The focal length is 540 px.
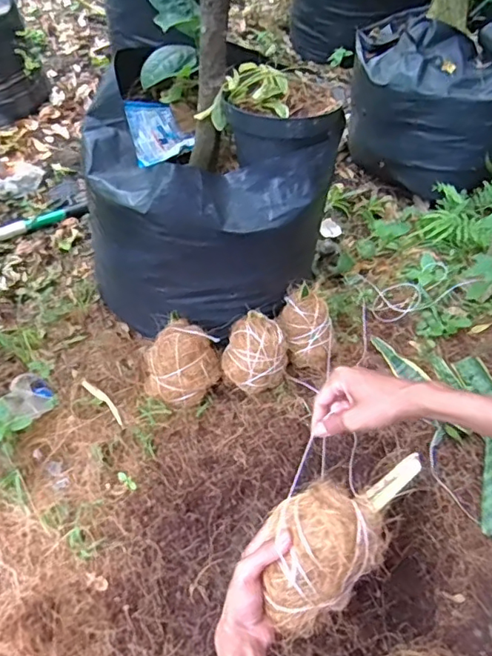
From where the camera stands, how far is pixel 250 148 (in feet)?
2.143

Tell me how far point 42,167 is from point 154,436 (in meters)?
0.679

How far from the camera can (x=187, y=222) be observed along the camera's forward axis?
24.60 inches

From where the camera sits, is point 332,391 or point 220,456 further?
point 220,456

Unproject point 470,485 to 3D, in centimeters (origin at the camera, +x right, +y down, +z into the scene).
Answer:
(29.4, 20.6, 70.5)

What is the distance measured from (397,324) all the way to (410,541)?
34.4cm

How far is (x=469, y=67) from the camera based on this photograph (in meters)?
0.923

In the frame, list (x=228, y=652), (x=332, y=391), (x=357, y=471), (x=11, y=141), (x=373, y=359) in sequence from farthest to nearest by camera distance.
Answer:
(x=11, y=141), (x=373, y=359), (x=357, y=471), (x=332, y=391), (x=228, y=652)

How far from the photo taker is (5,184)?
1.051 meters

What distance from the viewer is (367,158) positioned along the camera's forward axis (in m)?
1.064

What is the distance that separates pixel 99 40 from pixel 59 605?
1.362 m

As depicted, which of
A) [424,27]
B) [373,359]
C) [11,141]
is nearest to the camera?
[373,359]

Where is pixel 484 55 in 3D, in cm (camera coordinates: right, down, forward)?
(42.7, -48.7, 95.2)

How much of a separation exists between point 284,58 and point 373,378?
116.6cm

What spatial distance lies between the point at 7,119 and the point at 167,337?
755mm

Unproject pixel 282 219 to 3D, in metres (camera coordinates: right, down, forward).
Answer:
(0.045, -0.133, 0.659)

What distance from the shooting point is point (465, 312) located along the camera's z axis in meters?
0.865

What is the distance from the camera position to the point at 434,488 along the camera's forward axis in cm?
69.1

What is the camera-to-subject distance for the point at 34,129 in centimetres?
118.9

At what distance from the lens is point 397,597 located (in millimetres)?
614

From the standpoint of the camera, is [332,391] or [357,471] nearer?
[332,391]

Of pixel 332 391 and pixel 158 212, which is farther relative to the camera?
pixel 158 212

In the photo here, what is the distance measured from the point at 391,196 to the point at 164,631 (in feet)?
2.683
